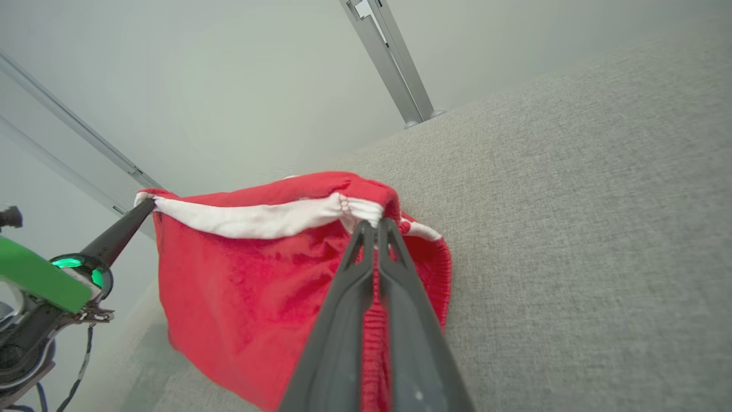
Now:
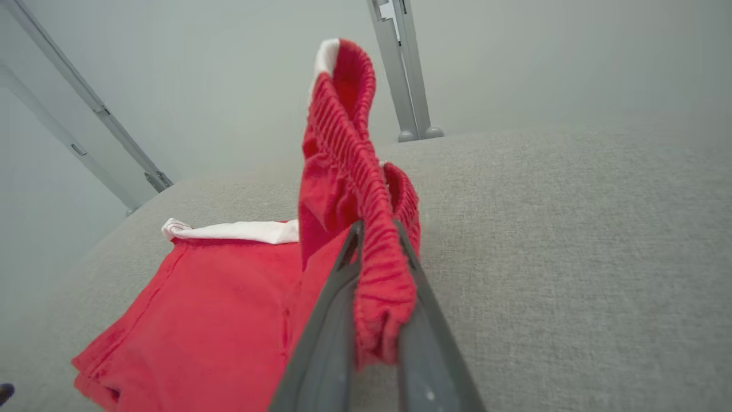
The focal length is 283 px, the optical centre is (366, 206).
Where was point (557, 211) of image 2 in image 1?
[562, 156]
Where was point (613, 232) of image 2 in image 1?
[627, 162]
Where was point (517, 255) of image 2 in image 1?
[522, 211]
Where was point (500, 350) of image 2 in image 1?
[513, 315]
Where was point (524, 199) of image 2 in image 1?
[524, 152]
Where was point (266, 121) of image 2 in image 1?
[277, 145]
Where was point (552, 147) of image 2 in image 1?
[551, 93]
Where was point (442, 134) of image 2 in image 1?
[444, 113]
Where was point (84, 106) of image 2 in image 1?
[119, 170]
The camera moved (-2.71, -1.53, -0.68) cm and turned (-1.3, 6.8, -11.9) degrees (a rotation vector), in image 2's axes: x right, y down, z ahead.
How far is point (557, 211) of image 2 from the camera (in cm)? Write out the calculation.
Match in image 1: (562, 156)
Lens distortion: small
Without the rotation = (562, 156) rotated by (1.3, -6.8, 11.9) degrees = (523, 189)
Parallax in x = 523 − 557 = -34 px
Pixels from centre = 523 − 366 = 157 px
Depth = (focal length × move right − pixels from centre × move ahead) ÷ parallax = (283 × (-2.71) − 157 × (-0.68)) ÷ (-34) = (-766.93 − (-106.76)) ÷ (-34) = -660.17 ÷ (-34) = 19.4 cm
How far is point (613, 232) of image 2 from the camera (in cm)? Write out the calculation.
Match in image 1: (627, 162)
Lens distortion: small
Without the rotation = (627, 162) rotated by (1.3, -6.8, 11.9) degrees = (575, 206)
Parallax in x = 575 − 613 = -38 px
Pixels from centre = 575 − 366 = 209 px
Depth = (focal length × move right − pixels from centre × move ahead) ÷ parallax = (283 × (-2.71) − 209 × (-0.68)) ÷ (-38) = (-766.93 − (-142.12)) ÷ (-38) = -624.81 ÷ (-38) = 16.4 cm
